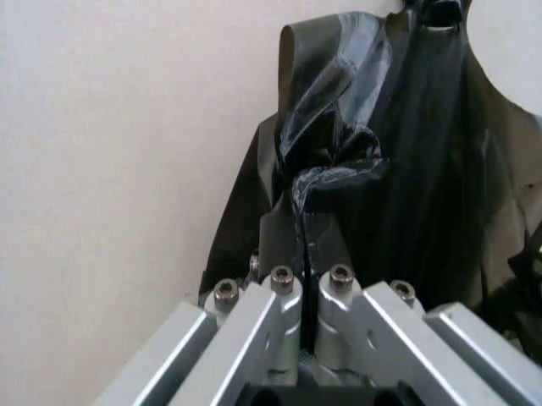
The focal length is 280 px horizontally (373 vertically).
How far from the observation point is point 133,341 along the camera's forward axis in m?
0.36

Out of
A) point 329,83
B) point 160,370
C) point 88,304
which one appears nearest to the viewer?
point 160,370

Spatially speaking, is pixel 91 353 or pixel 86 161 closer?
pixel 86 161

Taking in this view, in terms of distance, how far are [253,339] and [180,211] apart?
10.06 inches

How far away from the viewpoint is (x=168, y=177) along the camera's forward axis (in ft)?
0.95

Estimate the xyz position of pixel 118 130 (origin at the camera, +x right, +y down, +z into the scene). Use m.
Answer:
(-0.147, -0.054, 0.266)

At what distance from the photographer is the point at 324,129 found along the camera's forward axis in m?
0.14

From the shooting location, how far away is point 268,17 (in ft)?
0.82

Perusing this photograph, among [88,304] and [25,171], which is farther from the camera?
[88,304]

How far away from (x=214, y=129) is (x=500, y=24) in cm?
30.4

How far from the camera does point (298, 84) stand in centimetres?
13.3

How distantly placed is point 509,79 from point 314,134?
12.18 inches

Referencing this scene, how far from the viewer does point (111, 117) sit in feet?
0.85

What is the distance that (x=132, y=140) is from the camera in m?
0.27

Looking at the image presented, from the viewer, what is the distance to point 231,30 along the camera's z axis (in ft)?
0.82

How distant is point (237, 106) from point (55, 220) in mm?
214

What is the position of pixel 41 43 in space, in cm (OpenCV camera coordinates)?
(-19.4, -10.3, 23.1)

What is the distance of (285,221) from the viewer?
4.84 inches

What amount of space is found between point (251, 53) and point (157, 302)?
254mm

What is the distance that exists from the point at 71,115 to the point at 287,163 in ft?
0.77

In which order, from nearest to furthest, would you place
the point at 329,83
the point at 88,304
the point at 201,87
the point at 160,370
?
1. the point at 160,370
2. the point at 329,83
3. the point at 201,87
4. the point at 88,304

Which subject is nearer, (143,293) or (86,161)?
(86,161)

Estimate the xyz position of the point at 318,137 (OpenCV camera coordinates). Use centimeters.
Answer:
(2.4, -2.5, 13.8)
